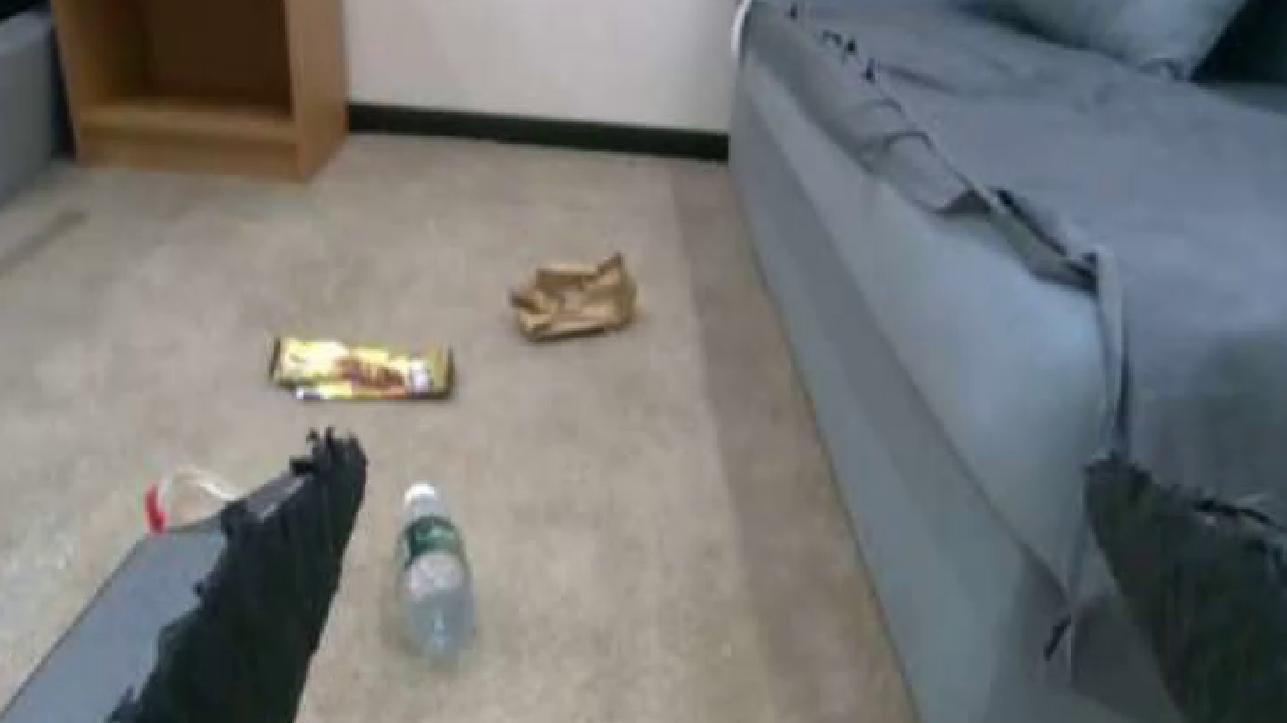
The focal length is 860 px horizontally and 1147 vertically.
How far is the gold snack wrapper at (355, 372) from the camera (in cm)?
98.8
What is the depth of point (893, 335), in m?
0.683
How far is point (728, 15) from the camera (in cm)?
179.0
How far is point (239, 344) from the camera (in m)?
1.065
